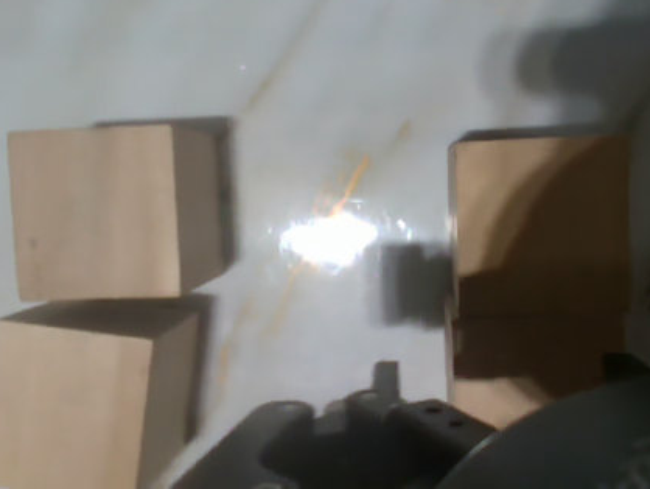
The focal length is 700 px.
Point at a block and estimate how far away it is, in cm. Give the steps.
Position in the image: (112, 184)
Opposite edges: (14, 218), (219, 207)
Apparent span = sqrt((219 - 14)^2 + (218 - 207)^2) = 205 px
Physical span: about 7.5 cm
Depth = focal length * physical span / apparent span = 700 * 7.5 / 205 = 25.6 cm
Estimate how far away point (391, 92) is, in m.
0.296
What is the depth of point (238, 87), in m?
0.299
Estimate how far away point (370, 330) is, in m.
0.302
